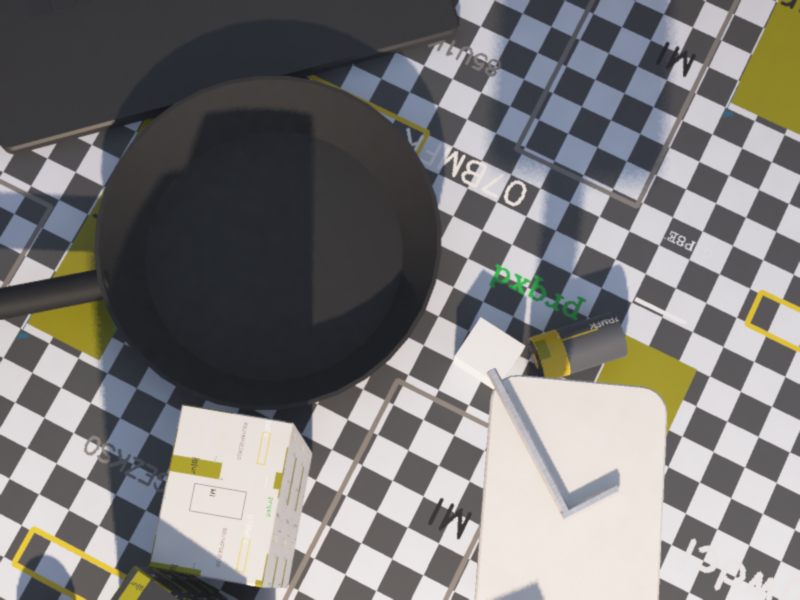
Q: What is the depth value of the pan near [260, 244]?
A: 0.924 m
Q: Does the hex key near [540, 460] lie farther from the camera than the spot at pixel [581, 239]? (yes/no)
A: no
Q: Nearer to camera: the spot at pixel [527, 572], or the battery near [578, 346]?
A: the spot at pixel [527, 572]
Q: Quick one: depth of the block near [488, 352]?
A: 0.882 m
